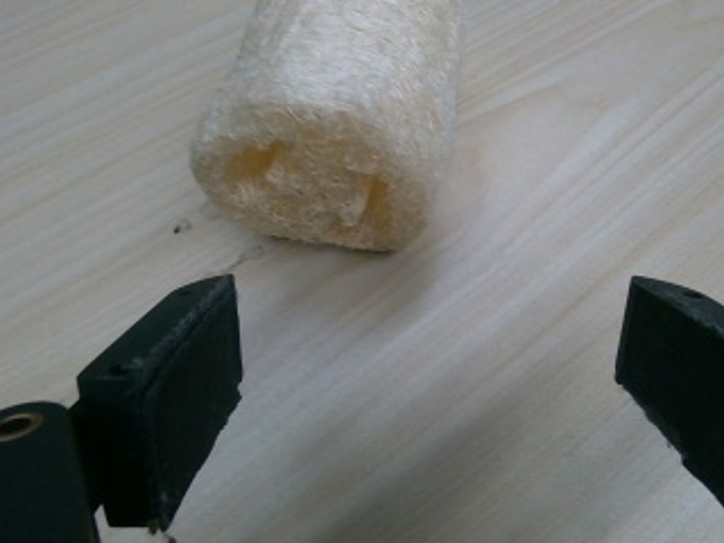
### Please determine how far apart the loofah located at column 338, row 111 and pixel column 636, row 440 are. Report lengths in cm. Digits only.
11.1

### Straight-line distance, pixel column 388, row 87 to pixel column 532, row 378 in cm? Digits only.
8.6

### Which is farther from the spot the photo was taken from, pixel column 66, row 349 or pixel column 636, row 440?
pixel column 66, row 349

### Depth estimate for the loofah located at column 338, row 111, please. Report lengths in cm. Digits only.
10.0

